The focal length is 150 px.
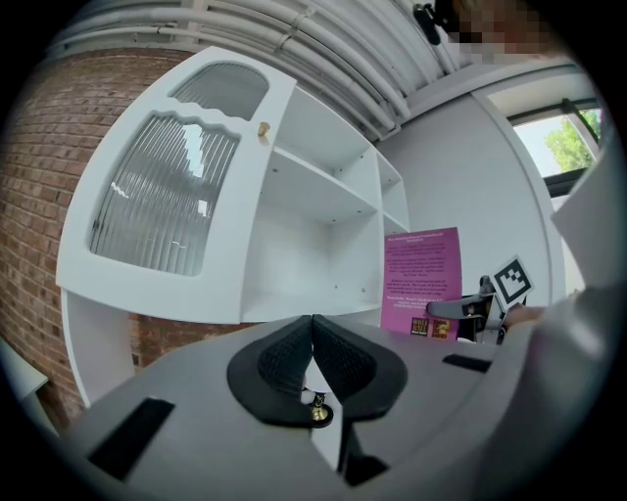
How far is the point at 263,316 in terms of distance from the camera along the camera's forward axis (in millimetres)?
218

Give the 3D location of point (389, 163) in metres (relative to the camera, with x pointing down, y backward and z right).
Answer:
(-0.412, -0.618, 0.372)

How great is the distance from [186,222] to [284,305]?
23.7cm

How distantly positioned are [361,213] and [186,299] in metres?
0.529

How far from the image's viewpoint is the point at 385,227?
0.610 m

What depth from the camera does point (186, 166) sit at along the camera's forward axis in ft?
0.536

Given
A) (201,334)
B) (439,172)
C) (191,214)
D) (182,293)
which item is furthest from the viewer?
(439,172)

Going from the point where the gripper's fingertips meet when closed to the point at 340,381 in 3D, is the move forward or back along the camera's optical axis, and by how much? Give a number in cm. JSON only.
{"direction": "back", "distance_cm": 3.7}

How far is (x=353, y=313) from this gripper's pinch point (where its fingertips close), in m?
0.447

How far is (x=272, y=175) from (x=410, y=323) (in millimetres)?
454

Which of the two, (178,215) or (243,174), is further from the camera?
(243,174)

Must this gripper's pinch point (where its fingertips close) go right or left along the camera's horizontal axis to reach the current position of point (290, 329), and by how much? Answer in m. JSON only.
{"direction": "left", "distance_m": 0.022}

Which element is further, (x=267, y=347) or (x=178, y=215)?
(x=178, y=215)

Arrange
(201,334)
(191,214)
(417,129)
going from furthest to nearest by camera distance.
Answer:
(417,129) > (201,334) > (191,214)

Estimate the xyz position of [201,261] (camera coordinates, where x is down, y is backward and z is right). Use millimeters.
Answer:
(18, -168, -148)

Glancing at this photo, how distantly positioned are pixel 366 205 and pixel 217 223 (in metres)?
0.422

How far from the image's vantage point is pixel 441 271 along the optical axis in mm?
230

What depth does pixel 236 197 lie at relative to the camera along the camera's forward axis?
19.9 cm

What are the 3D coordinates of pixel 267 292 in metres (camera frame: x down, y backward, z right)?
(0.145, -0.461, -0.148)

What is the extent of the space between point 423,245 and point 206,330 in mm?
644

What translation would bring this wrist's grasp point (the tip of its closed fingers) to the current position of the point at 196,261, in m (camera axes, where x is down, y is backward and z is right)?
(-0.035, -0.055, -0.162)

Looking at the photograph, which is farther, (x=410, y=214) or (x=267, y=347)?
(x=410, y=214)

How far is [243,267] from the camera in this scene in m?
0.196

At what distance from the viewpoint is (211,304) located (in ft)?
0.539

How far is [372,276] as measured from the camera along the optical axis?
44.9 cm

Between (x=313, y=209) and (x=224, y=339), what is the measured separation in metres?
0.490

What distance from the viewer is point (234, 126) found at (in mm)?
199
